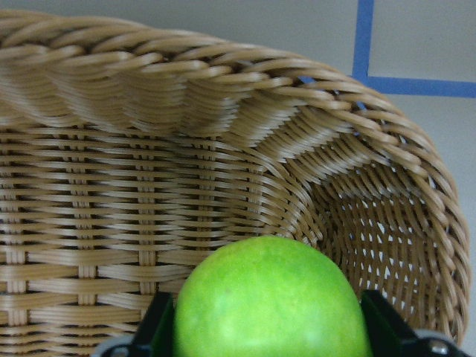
The gap between the jaw tips and the apple near x=266, y=297 is about 1.0 in.
